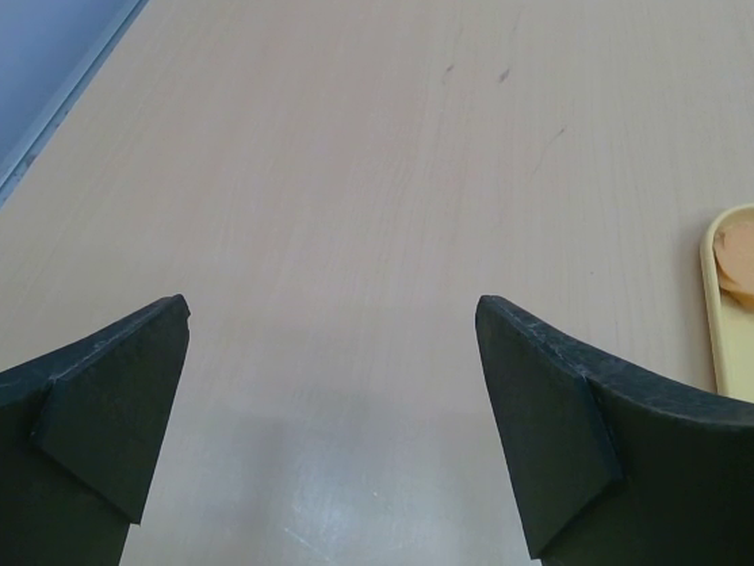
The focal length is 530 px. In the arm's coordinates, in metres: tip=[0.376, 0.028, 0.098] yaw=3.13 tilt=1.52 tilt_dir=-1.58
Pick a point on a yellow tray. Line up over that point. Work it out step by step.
Yellow tray: pixel (747, 339)
Where the gripper would land: (343, 411)
Offset right in the picture ~ 0.177 m
Offset up in the picture ~ 0.028 m
Picture right, in the arm's axes = (cos(yaw), sin(yaw)) = (cos(3.13), sin(3.13)) = (-1.000, 0.012)
Picture up, in the arm's axes = (-sin(yaw), cos(yaw)) = (-0.012, -1.000)
Move = offset right * picture right + offset up * picture up = 0.177 * (-1.000, 0.012) + 0.028 * (-0.012, -1.000) = (-0.177, -0.026) m
Goal = tip + move = (0.376, 0.028) + (-0.177, -0.026) = (0.199, 0.002) m
Distance to move = sqrt((-0.177)**2 + (-0.026)**2) = 0.179 m
Lined up already (within 0.02 m)? 0.179 >= 0.02, so no
